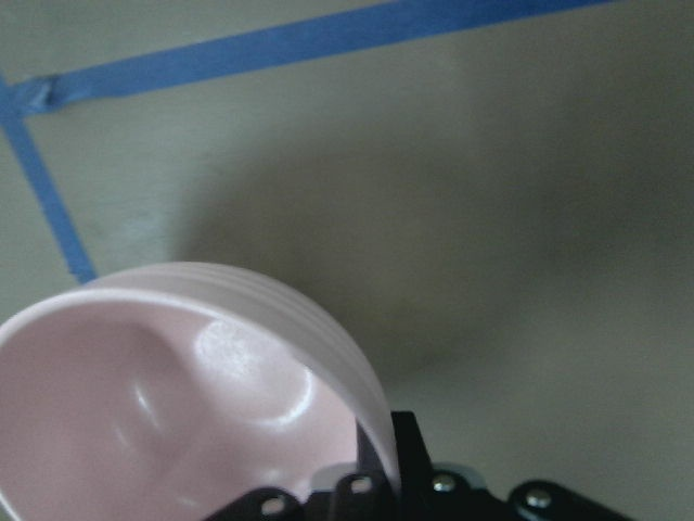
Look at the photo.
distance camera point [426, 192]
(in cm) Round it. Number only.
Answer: 15
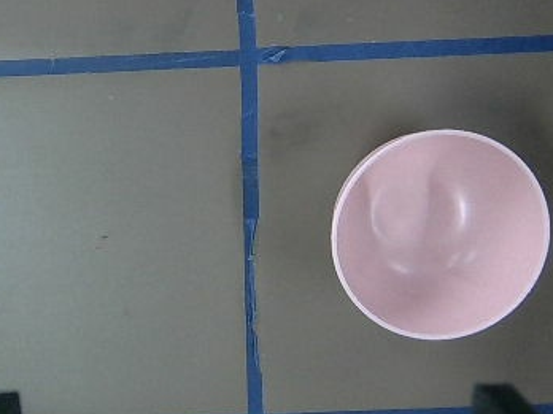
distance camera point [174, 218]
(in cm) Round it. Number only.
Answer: 46
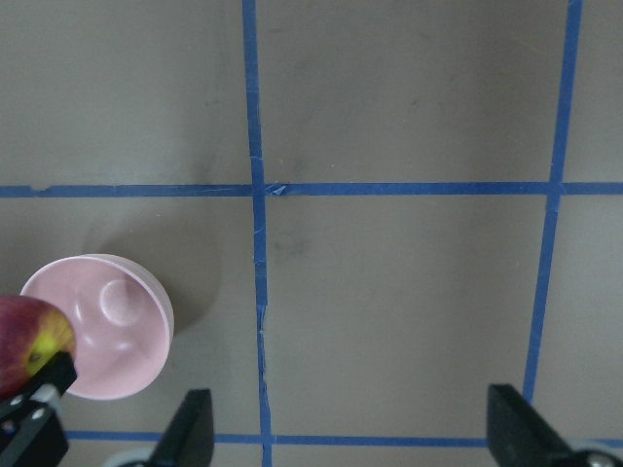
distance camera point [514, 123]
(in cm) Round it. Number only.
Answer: 34
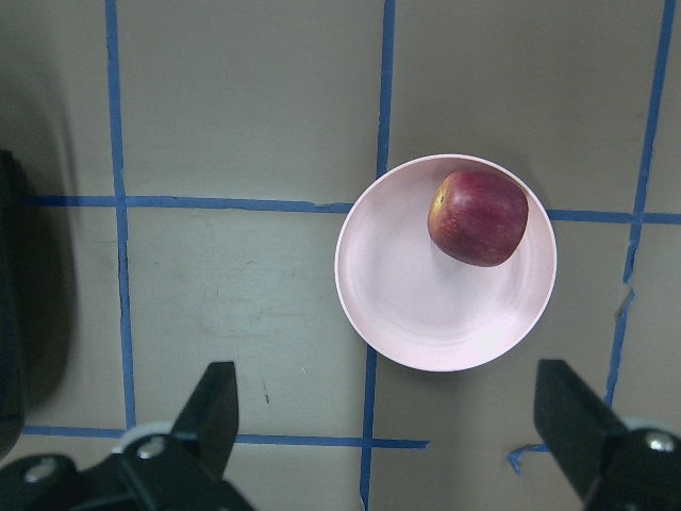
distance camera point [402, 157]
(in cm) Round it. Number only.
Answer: 45
